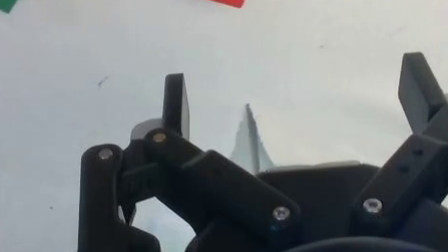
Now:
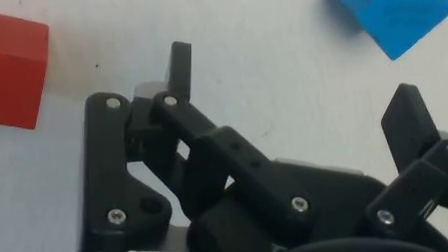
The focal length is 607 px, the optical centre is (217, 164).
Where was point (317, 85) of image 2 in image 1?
out of view
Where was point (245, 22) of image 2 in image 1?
out of view
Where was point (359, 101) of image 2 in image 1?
out of view
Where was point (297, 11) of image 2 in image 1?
out of view
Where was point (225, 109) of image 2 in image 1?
[373, 6]
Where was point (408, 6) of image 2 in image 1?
out of view
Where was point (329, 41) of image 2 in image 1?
out of view
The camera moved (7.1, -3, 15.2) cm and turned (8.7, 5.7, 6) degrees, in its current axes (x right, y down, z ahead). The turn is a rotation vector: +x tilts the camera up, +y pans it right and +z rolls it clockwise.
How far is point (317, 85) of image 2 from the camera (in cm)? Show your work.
Match in image 1: out of view, so can't triangulate
Depth ≈ 46.2 cm
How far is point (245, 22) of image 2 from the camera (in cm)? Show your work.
Match in image 1: out of view, so can't triangulate
Depth ≈ 41.9 cm
